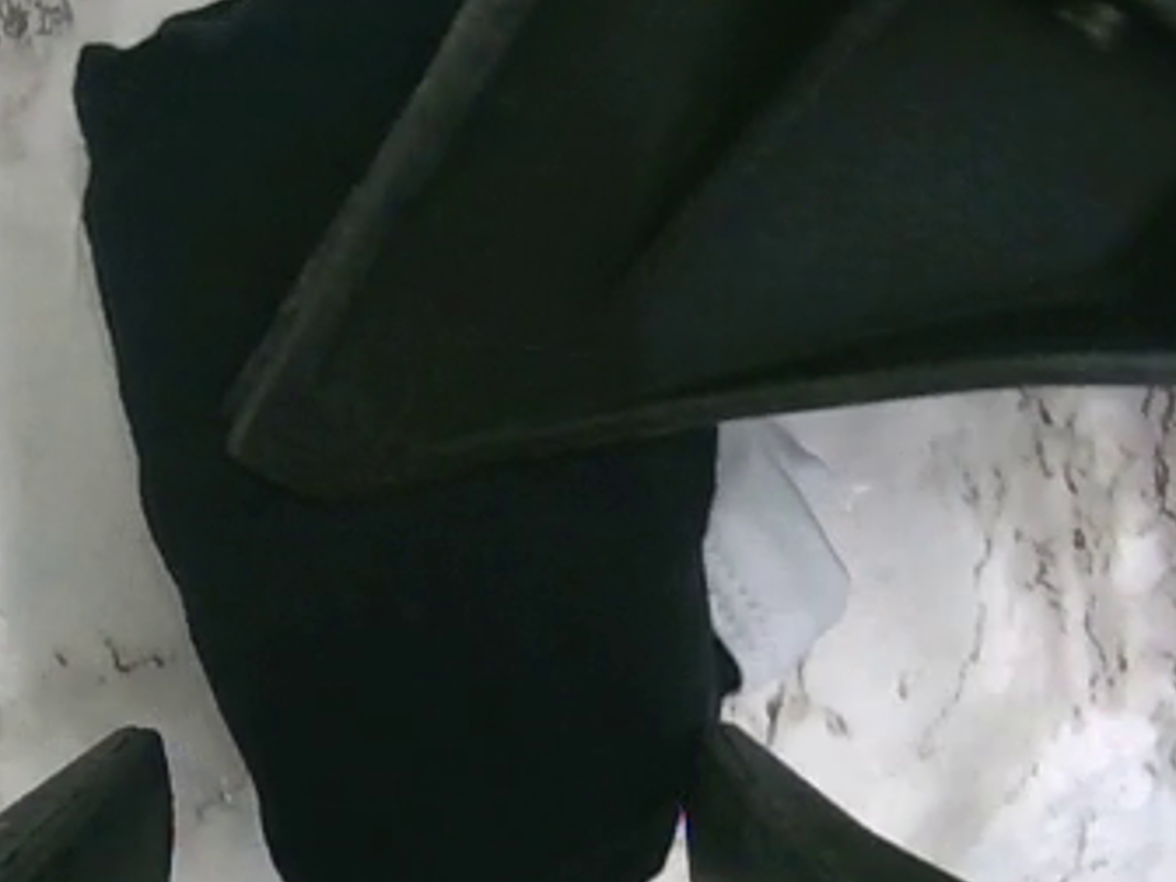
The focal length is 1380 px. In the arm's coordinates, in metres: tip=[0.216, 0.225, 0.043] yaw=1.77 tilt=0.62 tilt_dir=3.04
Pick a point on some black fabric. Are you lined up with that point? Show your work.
Black fabric: pixel (463, 673)
Spot straight below the gripper: (422, 756)
Error right in the picture ≈ 0.004 m
Error up in the picture ≈ 0.010 m
Picture right, in the arm's axes = (cos(yaw), sin(yaw)) = (cos(1.77), sin(1.77)) = (-0.198, 0.980)
Picture up, in the arm's axes = (-sin(yaw), cos(yaw)) = (-0.980, -0.198)
Move = error right × picture right + error up × picture up = 0.004 × (-0.198, 0.980) + 0.010 × (-0.980, -0.198) = (-0.011, 0.002) m
Goal = tip + move = (0.216, 0.225) + (-0.011, 0.002) = (0.205, 0.227) m
Length of the move = √((-0.011)² + 0.002²) = 0.011 m
Lined up (within 0.02 m)? 0.011 < 0.02, so yes
